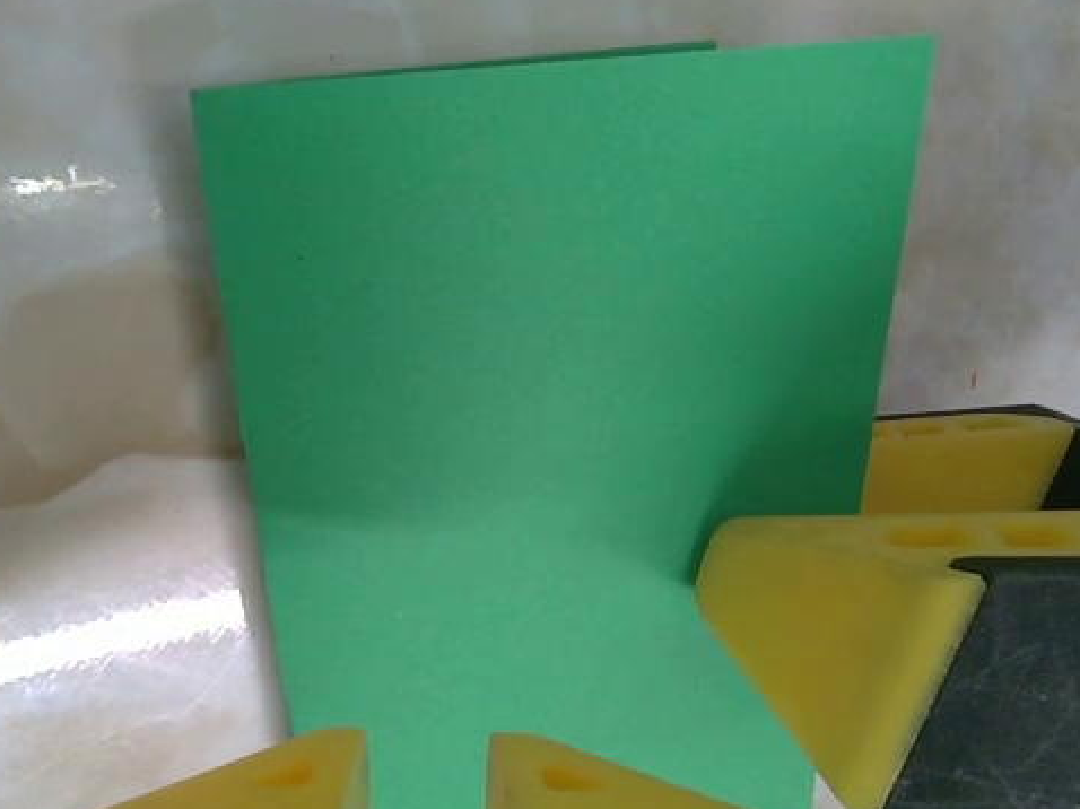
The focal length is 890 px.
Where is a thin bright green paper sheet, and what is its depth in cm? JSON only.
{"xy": [556, 306], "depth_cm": 11.2}
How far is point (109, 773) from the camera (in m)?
0.12
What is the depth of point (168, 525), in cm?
11.6
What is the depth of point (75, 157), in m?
0.10
